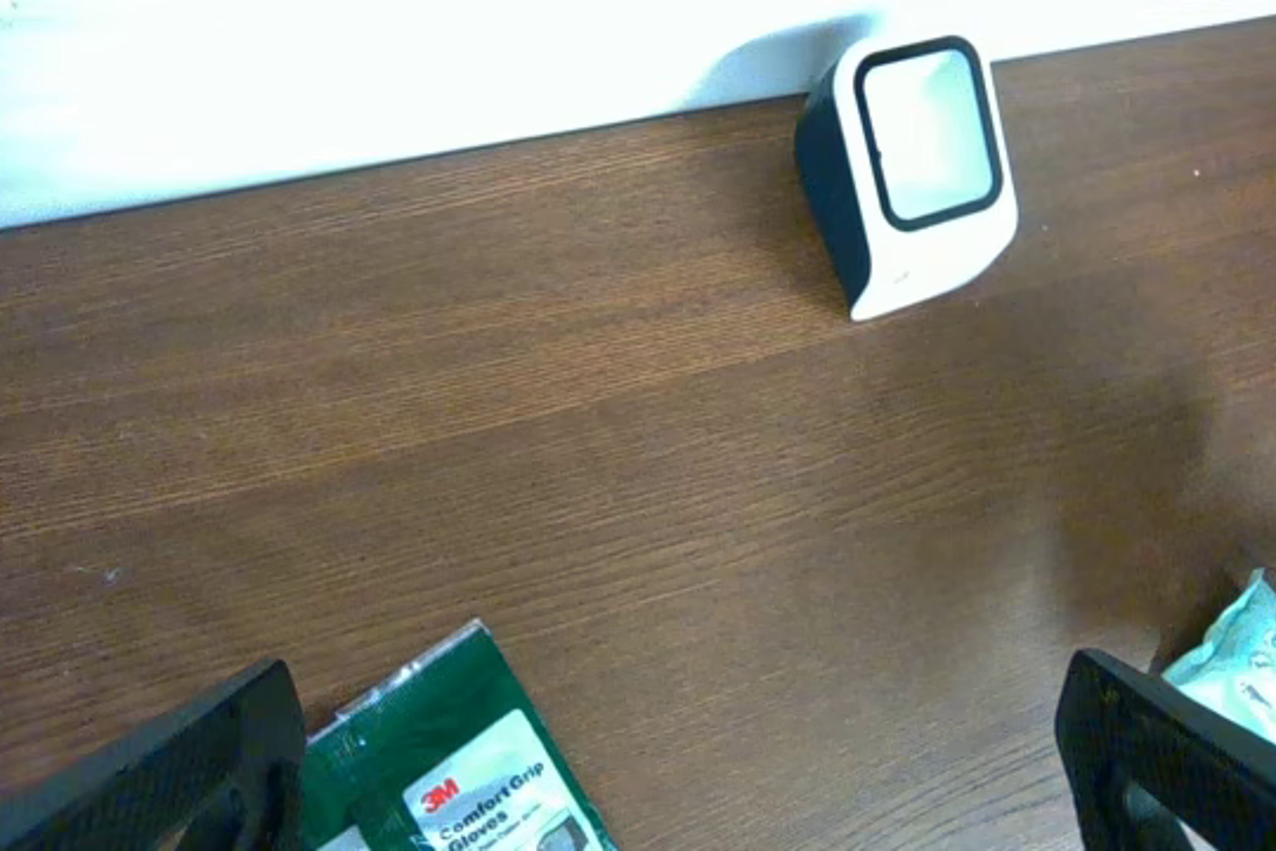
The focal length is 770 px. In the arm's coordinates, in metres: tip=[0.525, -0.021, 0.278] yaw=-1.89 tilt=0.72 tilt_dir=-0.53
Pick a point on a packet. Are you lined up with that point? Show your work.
Packet: pixel (433, 771)
Spot straight below the gripper: (573, 634)
Error right in the image ≈ -0.059 m
Error up in the image ≈ -0.060 m
Image right, in the arm's axes = (cos(yaw), sin(yaw)) = (cos(-1.89), sin(-1.89)) = (-0.314, -0.949)
Image up, in the arm's axes = (-sin(yaw), cos(yaw)) = (0.949, -0.314)
Move = error right * image right + error up * image up = -0.059 * (-0.314, -0.949) + (-0.060) * (0.949, -0.314) = (-0.038, 0.075) m
Goal = tip + move = (0.525, -0.021) + (-0.038, 0.075) = (0.487, 0.054) m
Length of the move = sqrt((-0.038)^2 + 0.075^2) = 0.084 m
Lined up (within 0.02 m)? 0.084 >= 0.02, so no
